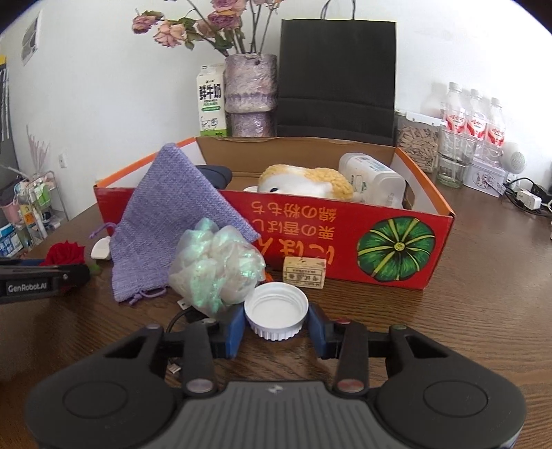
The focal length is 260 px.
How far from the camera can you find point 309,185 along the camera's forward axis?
0.202 meters

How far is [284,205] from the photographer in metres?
0.174

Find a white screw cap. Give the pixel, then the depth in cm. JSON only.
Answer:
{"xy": [276, 311], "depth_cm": 13.3}

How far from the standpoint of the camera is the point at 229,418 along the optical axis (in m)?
0.045

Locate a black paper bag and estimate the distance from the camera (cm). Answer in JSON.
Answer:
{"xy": [336, 78], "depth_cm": 43.9}

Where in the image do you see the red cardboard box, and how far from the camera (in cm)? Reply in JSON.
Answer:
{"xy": [345, 235], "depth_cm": 17.7}

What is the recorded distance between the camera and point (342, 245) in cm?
18.2

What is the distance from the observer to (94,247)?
23.0 centimetres

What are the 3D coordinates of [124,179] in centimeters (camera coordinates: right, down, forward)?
(-17.6, -8.1, 25.3)

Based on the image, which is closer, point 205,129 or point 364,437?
point 364,437

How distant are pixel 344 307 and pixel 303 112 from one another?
0.469 m

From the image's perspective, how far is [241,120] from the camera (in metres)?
0.560

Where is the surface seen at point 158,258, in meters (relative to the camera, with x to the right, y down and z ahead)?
(-0.103, 0.008, 0.208)

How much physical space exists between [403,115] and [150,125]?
808mm

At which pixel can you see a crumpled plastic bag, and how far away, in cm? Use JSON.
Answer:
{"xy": [217, 266], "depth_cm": 14.0}

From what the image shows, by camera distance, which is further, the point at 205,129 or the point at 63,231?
the point at 205,129

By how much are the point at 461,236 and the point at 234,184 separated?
335 millimetres

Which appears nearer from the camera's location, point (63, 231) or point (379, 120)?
point (63, 231)

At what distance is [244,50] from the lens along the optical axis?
448mm

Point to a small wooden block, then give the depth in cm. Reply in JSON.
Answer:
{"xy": [304, 273], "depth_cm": 19.1}

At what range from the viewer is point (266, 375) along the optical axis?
139mm

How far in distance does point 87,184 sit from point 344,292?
1437 millimetres

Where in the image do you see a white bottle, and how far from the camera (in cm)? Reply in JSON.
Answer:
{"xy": [373, 180], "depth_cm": 24.0}
